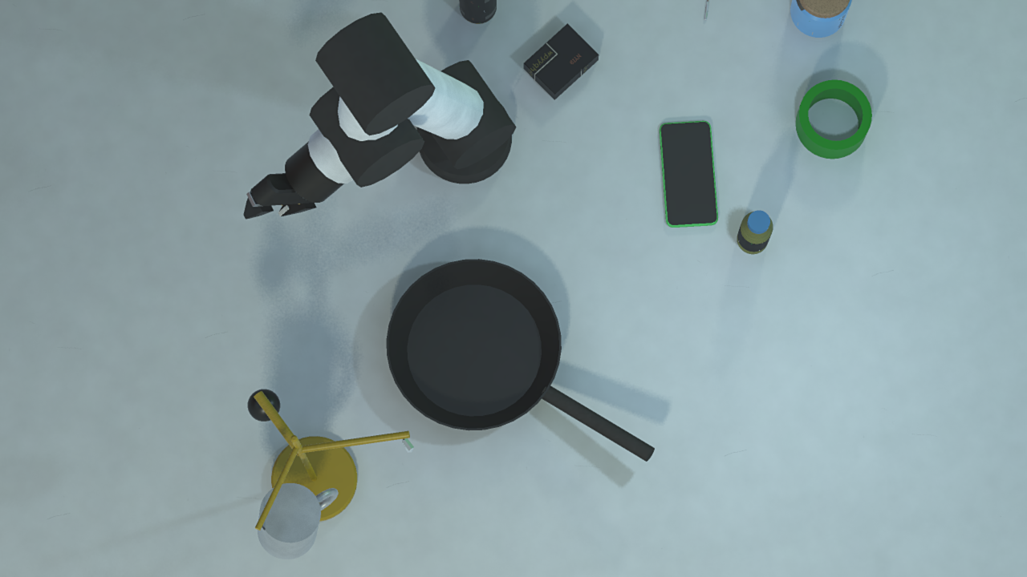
- Quick question, how long is the phone?
- The actual length of the phone is close to 0.15 metres.
- Measure the width of the box from the image.
- The breadth of the box is about 0.09 metres.
- What's the spatial distance between the roll of tape at (842,94) and the box at (561,61)?
- The 3D distance between the roll of tape at (842,94) and the box at (561,61) comes to 0.40 metres.
- Could you estimate how far the box is from the camera?
- Seen from the camera, the box lies at a depth of 3.71 metres.
